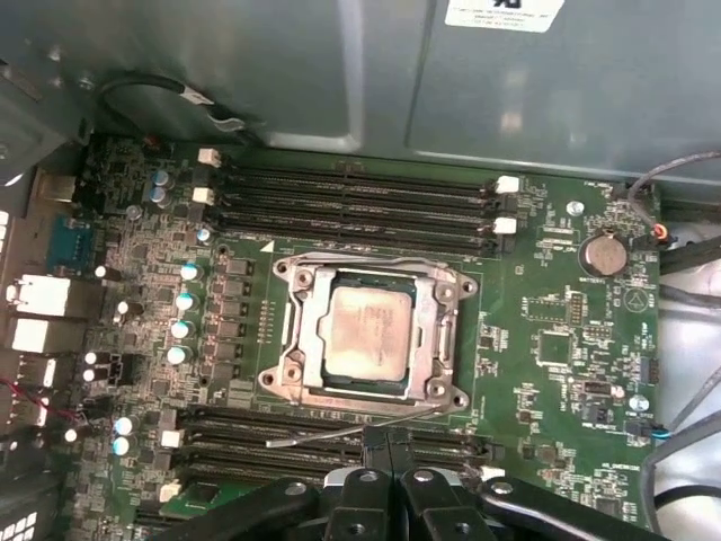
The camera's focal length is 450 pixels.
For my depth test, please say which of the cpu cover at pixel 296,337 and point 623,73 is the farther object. the cpu cover at pixel 296,337
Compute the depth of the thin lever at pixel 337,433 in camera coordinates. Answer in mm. around 215 mm
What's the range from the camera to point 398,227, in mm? around 228 mm
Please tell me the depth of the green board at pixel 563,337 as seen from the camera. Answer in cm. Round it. around 22 cm
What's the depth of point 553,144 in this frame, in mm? around 204 mm
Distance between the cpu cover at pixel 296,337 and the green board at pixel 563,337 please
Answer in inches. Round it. around 5 in
